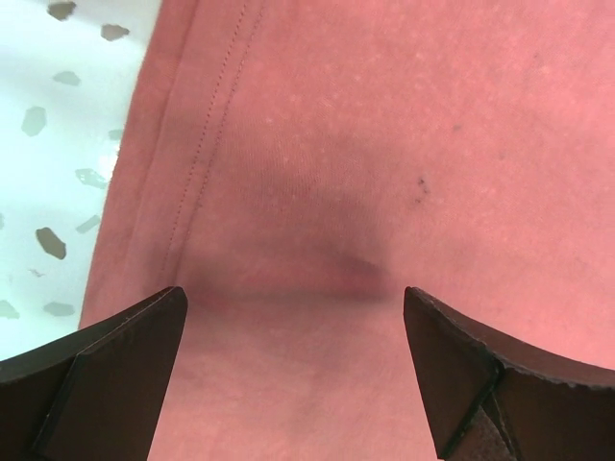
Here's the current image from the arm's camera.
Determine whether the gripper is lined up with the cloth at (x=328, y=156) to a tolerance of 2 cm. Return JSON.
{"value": false}
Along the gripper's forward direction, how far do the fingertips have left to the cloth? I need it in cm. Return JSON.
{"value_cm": 4.1}
